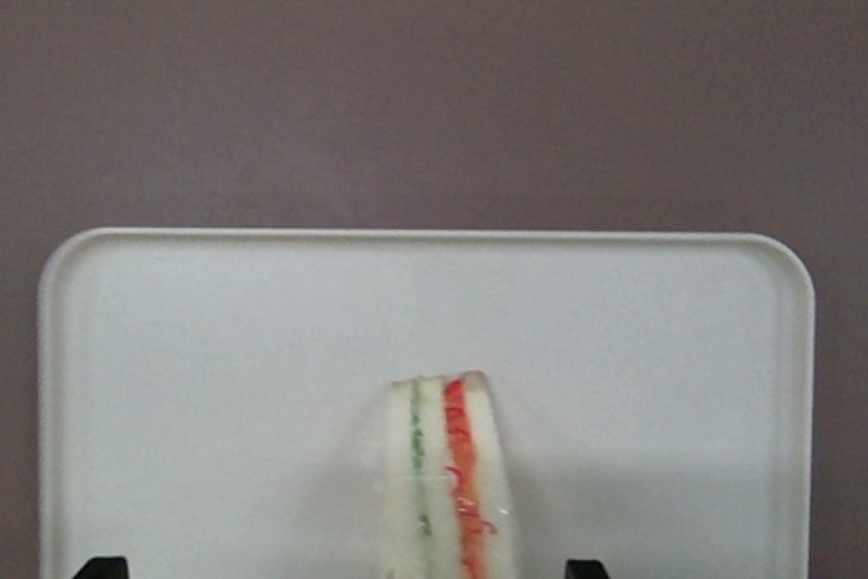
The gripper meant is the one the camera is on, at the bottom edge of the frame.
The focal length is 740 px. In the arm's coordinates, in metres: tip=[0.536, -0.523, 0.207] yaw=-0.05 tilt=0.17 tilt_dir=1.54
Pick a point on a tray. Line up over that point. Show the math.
Tray: pixel (219, 363)
Where the gripper would land: (382, 444)
Error right in the picture: about -0.081 m
Error up in the picture: about 0.041 m
Picture right, in the arm's axes = (cos(yaw), sin(yaw)) = (cos(-0.05), sin(-0.05)) = (0.999, -0.050)
Picture up, in the arm's axes = (-sin(yaw), cos(yaw)) = (0.050, 0.999)
Move = error right * picture right + error up * picture up = -0.081 * (0.999, -0.050) + 0.041 * (0.050, 0.999) = (-0.079, 0.045) m
Goal = tip + move = (0.536, -0.523) + (-0.079, 0.045) = (0.457, -0.478) m
Distance to move = sqrt((-0.079)^2 + 0.045^2) = 0.091 m
Already lined up (within 0.02 m)? 0.091 >= 0.02, so no
